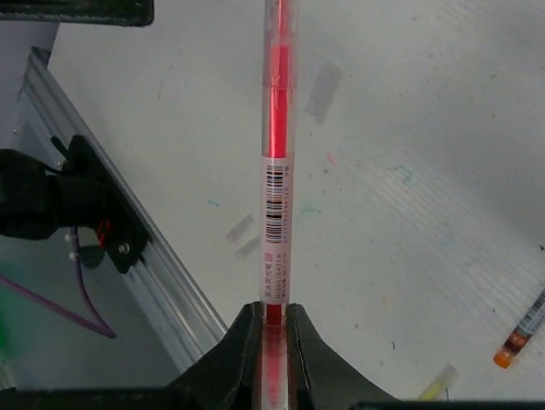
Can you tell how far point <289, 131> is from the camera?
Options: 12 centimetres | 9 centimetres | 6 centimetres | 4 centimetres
12 centimetres
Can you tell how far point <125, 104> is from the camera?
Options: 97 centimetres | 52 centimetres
52 centimetres
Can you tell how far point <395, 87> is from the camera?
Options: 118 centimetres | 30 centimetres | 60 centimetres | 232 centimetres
30 centimetres
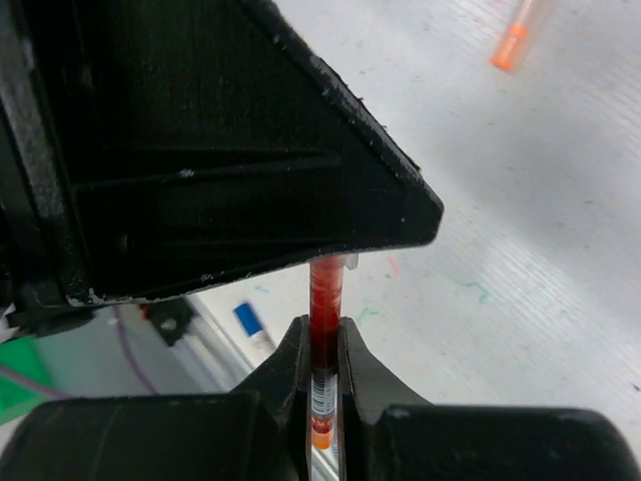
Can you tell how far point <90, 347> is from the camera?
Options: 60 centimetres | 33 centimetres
60 centimetres
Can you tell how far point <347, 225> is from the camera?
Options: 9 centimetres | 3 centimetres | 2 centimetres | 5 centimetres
9 centimetres
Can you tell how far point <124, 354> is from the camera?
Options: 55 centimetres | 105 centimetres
55 centimetres
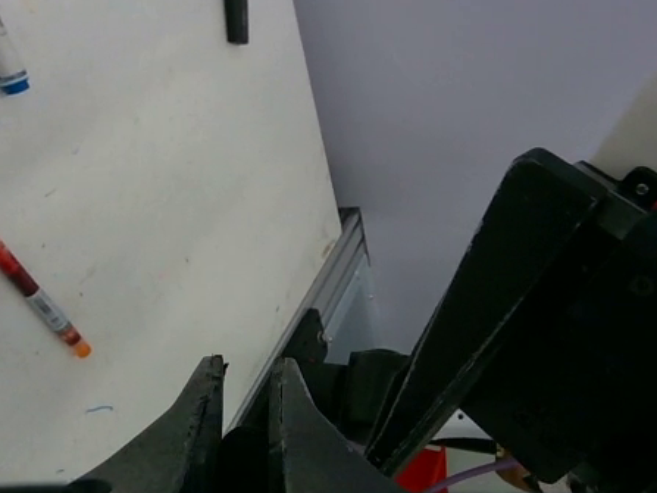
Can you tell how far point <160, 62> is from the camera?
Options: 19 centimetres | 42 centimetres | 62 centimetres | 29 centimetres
42 centimetres
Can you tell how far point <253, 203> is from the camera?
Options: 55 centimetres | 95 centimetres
55 centimetres
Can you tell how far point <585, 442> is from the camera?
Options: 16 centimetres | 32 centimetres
16 centimetres
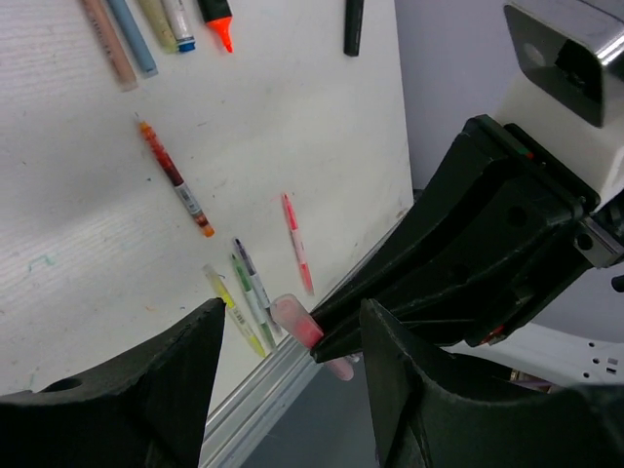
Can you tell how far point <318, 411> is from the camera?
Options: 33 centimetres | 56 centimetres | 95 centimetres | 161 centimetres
56 centimetres
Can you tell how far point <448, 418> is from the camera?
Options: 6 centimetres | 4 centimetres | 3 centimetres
6 centimetres
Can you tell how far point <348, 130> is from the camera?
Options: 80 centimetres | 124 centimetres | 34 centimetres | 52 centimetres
52 centimetres
